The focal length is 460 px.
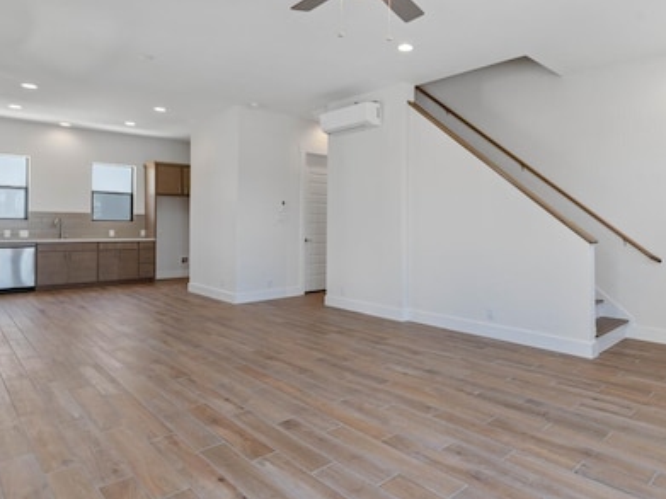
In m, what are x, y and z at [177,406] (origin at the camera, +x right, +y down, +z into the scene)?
(-0.96, 0.98, 3.18)

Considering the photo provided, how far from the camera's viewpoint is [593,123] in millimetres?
4642

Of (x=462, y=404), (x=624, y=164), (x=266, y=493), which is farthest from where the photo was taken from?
(x=624, y=164)

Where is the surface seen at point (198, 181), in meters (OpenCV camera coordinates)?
(-2.18, -1.16, 7.89)

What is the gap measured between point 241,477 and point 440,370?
76.1 inches

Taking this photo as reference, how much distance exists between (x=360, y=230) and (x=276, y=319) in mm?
1550

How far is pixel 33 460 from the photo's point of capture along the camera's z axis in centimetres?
256

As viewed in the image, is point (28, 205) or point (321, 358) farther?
point (28, 205)

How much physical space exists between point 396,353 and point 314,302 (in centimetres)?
282

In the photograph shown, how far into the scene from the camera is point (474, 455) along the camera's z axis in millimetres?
2425

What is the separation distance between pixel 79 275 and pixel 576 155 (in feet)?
27.0

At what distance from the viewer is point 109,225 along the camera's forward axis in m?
9.55

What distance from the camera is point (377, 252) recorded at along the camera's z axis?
19.5 ft

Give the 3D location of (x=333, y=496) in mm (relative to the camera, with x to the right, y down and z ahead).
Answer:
(16, 1068, 2137)

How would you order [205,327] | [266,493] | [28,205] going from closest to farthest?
1. [266,493]
2. [205,327]
3. [28,205]

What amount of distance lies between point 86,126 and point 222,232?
3732 millimetres

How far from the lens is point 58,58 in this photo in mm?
5047

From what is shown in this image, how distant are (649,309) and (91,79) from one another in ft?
22.1

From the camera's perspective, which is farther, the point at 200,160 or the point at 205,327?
the point at 200,160

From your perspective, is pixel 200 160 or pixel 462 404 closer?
pixel 462 404

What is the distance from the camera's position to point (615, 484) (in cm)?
210

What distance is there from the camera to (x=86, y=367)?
4029 mm

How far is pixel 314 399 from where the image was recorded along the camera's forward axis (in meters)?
3.25
